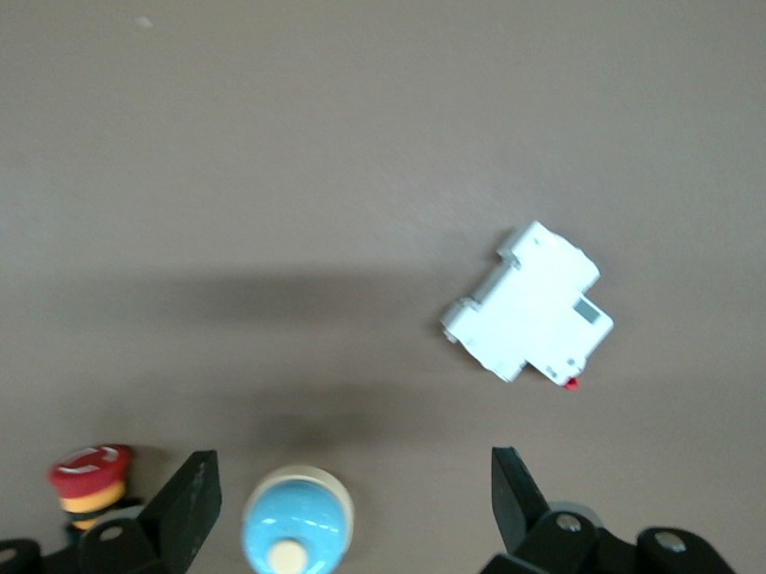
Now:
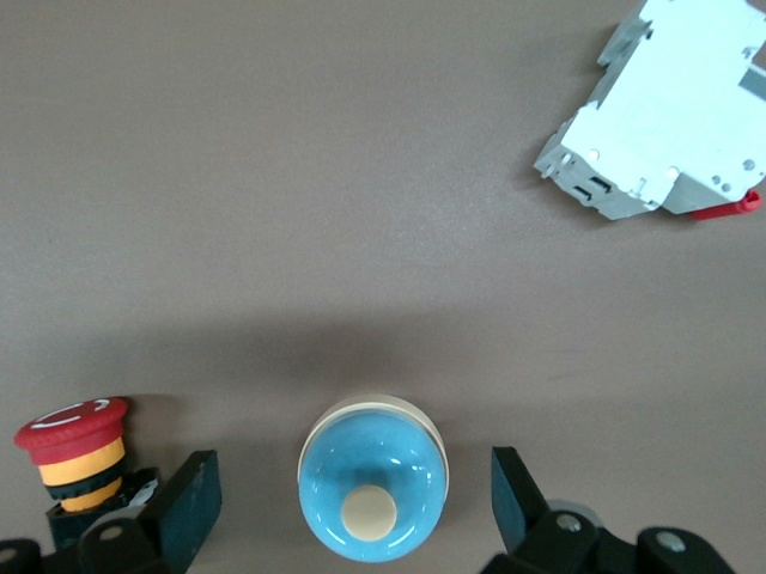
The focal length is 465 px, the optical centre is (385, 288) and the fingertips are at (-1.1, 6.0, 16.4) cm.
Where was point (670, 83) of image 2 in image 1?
[527, 300]
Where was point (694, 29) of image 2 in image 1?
[548, 267]
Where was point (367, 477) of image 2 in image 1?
[289, 532]
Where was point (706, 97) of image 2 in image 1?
[550, 313]
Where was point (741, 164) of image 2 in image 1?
[566, 360]
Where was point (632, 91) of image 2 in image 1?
[501, 302]
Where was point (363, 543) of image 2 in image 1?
out of view
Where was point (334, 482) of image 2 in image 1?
[267, 532]
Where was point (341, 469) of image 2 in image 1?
[273, 524]
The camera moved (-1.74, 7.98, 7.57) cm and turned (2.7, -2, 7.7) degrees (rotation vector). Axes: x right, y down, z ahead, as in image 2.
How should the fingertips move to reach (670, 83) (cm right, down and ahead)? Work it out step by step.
Match in image 1: (527, 300)
Lens distortion: small
Corrected for the turn = (527, 300) rotated by (-2.7, 2, -7.7) degrees = (547, 302)
Disparity in y = 302 - 83 = 219 px
Pixels from centre = 302 - 288 = 14 px
Depth = (focal length × move down - pixels from centre × move ahead) / disparity = (465 × 7.98 - 14 × 7.57) / 219 = (3710.7 - 105.98) / 219 = 3604.72 / 219 = 16.5 cm
Right of the camera ≈ 10.3 cm
Down from the camera ≈ -7.4 cm
From the fingertips = (right, down, depth) - fingertips = (10.3, -7.4, 16.5) - (-1.1, 6.0, 16.4) = (11.4, -13.4, 0.1) cm
Between the fingers? no
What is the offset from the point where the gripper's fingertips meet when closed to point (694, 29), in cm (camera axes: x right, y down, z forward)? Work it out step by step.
Match in image 1: (548, 267)
Lens distortion: small
Corrected for the turn = (548, 267) rotated by (-2.7, 2, -7.7) degrees = (563, 266)
Disparity in y = 266 - 29 = 237 px
Pixels from centre = 266 - 288 = -22 px
Depth = (focal length × move down - pixels from centre × move ahead) / disparity = (465 × 7.98 - (-22) × 7.57) / 237 = (3710.7 - (-166.54)) / 237 = 3877.24 / 237 = 16.4 cm
Right of the camera ≈ 11.0 cm
Down from the camera ≈ -9.3 cm
From the fingertips = (right, down, depth) - fingertips = (11.0, -9.3, 16.4) - (-1.1, 6.0, 16.4) = (12.1, -15.3, 0.0) cm
Between the fingers? no
